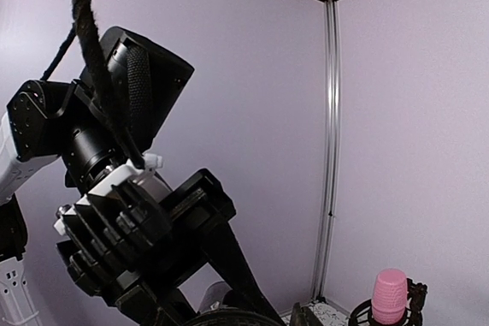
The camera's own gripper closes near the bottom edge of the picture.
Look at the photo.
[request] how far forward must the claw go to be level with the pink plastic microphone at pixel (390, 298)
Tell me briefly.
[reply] About 12.2cm along the axis.
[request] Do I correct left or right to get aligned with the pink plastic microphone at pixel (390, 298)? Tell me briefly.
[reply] Right, judging by the image.
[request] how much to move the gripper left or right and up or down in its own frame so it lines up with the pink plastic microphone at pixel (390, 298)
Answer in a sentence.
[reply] Shift 18.2cm right and 15.4cm down.
